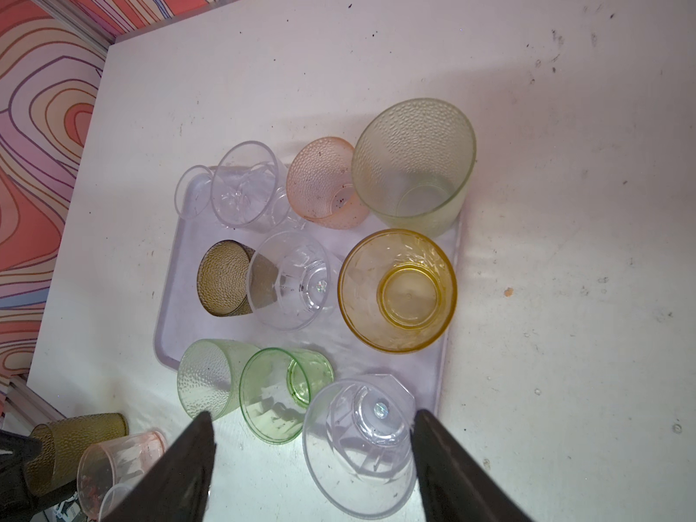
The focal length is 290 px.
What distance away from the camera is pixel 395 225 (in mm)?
210

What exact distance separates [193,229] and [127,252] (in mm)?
158

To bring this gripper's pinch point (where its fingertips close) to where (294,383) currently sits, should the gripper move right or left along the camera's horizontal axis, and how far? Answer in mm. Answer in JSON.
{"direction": "left", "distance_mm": 47}

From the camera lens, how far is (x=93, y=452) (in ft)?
1.03

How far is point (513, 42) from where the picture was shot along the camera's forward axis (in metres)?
0.31

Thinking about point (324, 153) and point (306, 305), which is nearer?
point (324, 153)

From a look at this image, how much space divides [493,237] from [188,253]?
1.268 ft

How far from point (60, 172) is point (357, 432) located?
30.64 inches

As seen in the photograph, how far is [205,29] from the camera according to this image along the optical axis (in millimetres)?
475

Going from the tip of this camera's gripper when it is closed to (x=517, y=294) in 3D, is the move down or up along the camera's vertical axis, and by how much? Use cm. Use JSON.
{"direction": "up", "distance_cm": 2.3}

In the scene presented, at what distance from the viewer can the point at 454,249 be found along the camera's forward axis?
292mm

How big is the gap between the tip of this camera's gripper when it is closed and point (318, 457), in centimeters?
15.8

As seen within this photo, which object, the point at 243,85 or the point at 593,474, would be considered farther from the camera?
the point at 243,85

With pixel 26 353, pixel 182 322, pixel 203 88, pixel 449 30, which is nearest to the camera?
pixel 449 30

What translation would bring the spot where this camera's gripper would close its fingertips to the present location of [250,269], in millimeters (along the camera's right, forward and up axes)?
(-79, 172, 43)

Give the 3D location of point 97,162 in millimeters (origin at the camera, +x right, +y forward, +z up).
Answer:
(-514, 533, 190)

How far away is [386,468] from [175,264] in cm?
36.8

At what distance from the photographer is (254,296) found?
0.27 meters

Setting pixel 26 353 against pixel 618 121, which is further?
pixel 26 353

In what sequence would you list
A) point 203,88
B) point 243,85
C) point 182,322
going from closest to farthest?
point 182,322 < point 243,85 < point 203,88

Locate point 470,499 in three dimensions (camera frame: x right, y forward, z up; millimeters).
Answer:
(25, 66, -47)

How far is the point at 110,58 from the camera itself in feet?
1.90

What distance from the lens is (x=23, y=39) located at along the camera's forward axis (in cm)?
48.9

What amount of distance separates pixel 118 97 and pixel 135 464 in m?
0.63

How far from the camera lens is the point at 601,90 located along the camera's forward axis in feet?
0.92

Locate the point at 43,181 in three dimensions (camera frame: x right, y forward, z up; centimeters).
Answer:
(-65.0, 53.9, 16.1)

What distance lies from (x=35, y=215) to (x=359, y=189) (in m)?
0.75
